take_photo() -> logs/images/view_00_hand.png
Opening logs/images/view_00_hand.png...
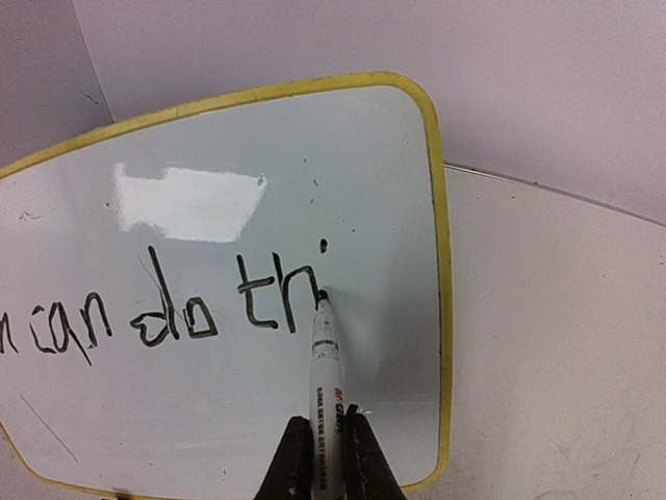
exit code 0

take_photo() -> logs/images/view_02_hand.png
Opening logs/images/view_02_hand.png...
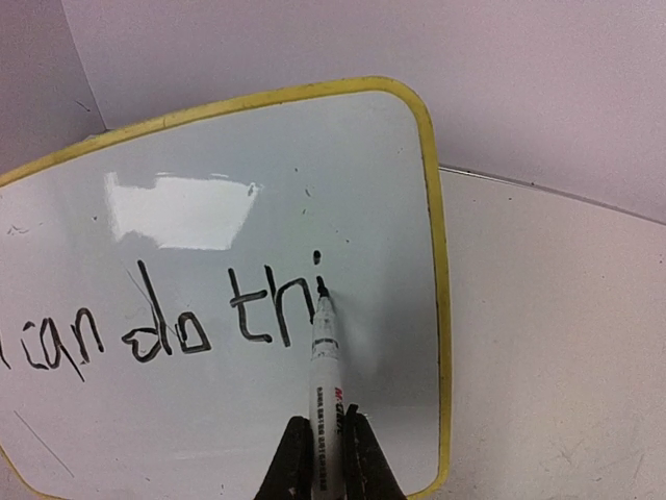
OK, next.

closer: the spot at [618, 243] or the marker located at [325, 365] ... marker located at [325, 365]
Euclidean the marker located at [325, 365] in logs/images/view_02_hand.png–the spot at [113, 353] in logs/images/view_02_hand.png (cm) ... 9.8
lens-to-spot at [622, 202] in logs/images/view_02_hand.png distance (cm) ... 37.1
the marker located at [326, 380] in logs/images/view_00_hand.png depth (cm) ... 9.7
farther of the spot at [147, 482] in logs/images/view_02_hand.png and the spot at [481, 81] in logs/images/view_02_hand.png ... spot at [481, 81] in logs/images/view_02_hand.png
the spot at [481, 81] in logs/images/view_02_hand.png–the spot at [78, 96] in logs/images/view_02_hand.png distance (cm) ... 78.3
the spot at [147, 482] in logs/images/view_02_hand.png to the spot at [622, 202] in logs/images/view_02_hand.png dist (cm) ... 58.3
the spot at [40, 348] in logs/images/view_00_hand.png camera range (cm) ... 14.1
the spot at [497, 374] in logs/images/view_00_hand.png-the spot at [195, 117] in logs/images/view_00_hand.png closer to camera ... spot at [195, 117] in logs/images/view_00_hand.png
